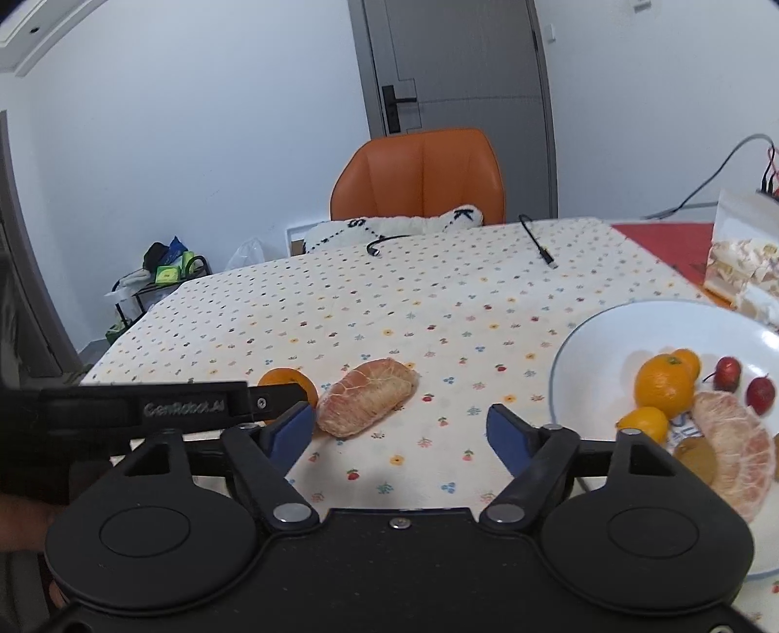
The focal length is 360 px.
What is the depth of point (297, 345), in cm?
31.5
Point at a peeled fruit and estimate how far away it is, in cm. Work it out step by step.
Location: (368, 397)
Edge pixels: (348, 372), (381, 419)
Size in pixels = √((381 − 348)² + (419 − 372)²) = 57 px
Real size ≈ 3.7 cm
Distance = focal length × real size ÷ size in pixels = 360 × 3.7 ÷ 57 = 23.4 cm
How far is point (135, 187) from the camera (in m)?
1.535
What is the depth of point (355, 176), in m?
0.933
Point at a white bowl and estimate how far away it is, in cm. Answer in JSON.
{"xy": [608, 335], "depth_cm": 20.6}
